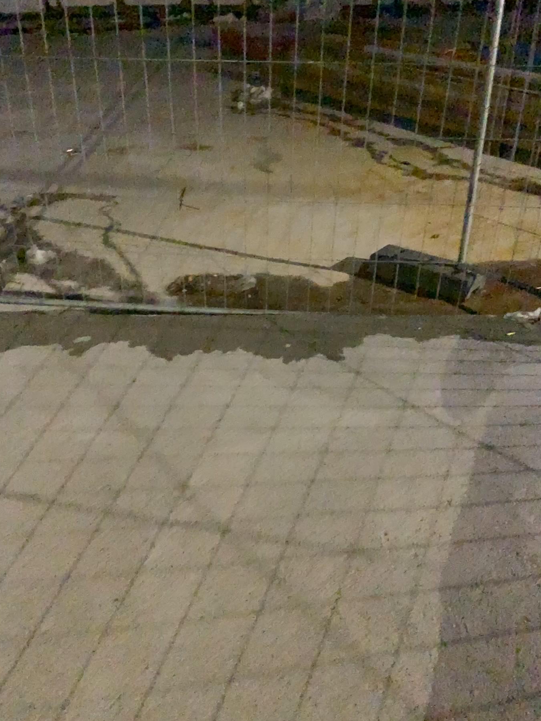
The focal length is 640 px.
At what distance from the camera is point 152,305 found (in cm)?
331

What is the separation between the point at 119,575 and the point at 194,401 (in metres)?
0.87

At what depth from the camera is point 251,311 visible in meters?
3.24

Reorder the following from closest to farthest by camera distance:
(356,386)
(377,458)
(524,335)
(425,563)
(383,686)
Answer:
(383,686)
(425,563)
(377,458)
(356,386)
(524,335)

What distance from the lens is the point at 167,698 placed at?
1.48 m

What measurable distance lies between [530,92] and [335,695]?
274 cm

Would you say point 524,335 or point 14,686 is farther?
point 524,335

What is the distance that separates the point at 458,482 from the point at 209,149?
5.92 ft

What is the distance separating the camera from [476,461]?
84.8 inches

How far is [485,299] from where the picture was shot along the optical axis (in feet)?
10.9

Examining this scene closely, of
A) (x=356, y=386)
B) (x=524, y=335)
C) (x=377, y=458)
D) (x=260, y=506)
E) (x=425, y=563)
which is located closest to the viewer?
(x=425, y=563)

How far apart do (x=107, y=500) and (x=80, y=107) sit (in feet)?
5.77

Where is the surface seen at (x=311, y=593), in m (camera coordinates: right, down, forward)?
(0.11, 0.62, 1.71)

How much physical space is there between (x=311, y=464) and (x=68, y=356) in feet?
4.35

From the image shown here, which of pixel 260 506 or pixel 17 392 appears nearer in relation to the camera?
pixel 260 506

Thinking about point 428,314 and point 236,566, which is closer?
point 236,566

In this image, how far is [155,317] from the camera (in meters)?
3.21

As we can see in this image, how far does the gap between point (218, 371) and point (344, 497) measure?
36.0 inches

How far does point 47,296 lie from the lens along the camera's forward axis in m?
3.47

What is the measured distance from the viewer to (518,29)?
265cm

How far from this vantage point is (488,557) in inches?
70.5

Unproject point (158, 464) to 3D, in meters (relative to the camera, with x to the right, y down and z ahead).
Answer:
(-0.38, 0.36, 2.20)

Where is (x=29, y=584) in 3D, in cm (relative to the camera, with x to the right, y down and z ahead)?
(-67, 62, 178)
